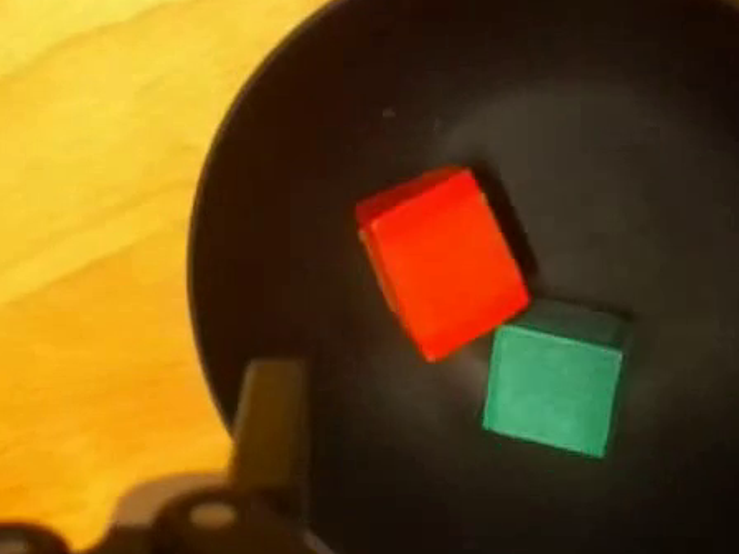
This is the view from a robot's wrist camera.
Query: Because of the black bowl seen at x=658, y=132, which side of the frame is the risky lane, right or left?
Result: right
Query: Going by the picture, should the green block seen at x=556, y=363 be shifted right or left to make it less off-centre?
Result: left
